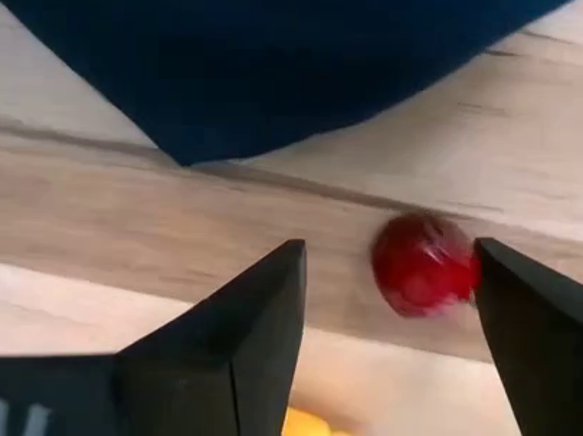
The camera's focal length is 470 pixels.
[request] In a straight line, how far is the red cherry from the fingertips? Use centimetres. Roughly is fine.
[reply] 1 cm
